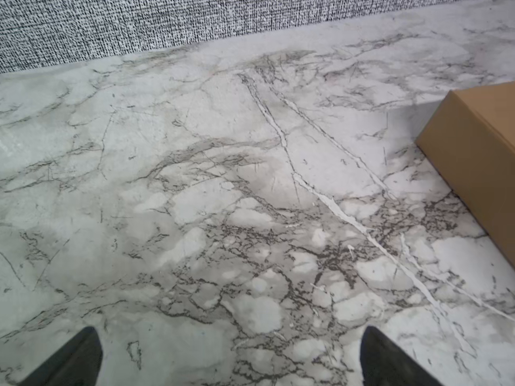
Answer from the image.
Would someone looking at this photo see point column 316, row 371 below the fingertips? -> Yes.
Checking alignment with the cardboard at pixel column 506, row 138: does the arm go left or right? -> Right.
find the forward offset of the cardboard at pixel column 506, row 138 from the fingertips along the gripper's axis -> 106 millimeters.
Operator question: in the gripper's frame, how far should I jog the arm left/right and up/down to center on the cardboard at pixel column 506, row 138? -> 185 millimeters to the right, 37 millimeters up.
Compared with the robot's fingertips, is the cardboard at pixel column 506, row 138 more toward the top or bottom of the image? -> Top.
